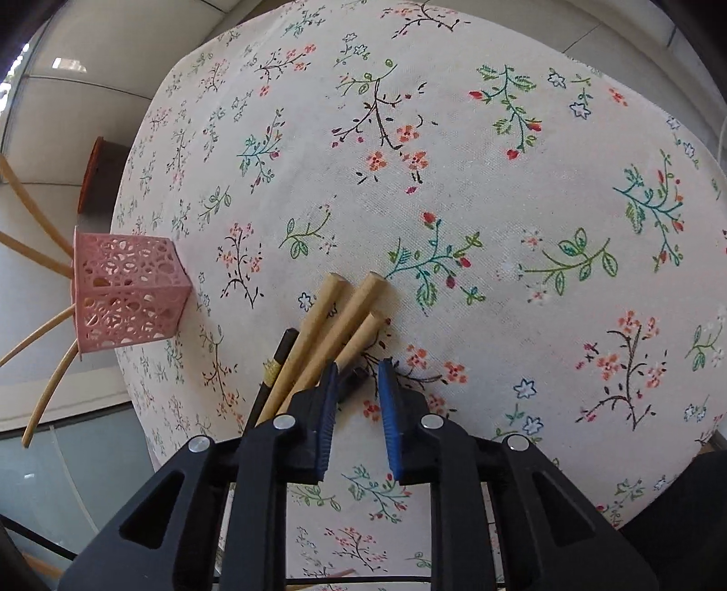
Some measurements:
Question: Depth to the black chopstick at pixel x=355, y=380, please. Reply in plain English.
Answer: Its depth is about 5.3 inches.

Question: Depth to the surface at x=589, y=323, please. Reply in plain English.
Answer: Its depth is about 3.3 inches.

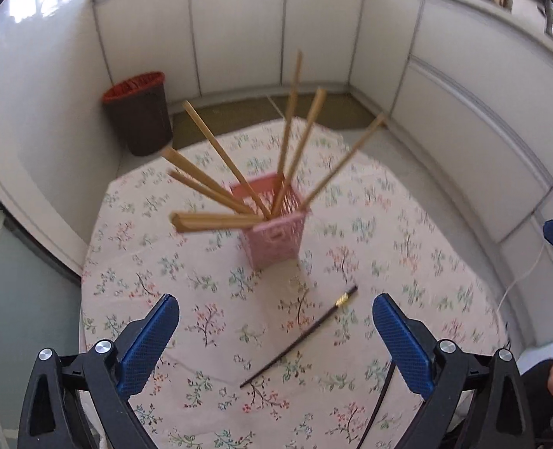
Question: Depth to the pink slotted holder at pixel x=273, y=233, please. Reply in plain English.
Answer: Its depth is about 10.5 inches.

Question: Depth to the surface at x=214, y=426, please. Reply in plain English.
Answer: Its depth is about 7.9 inches.

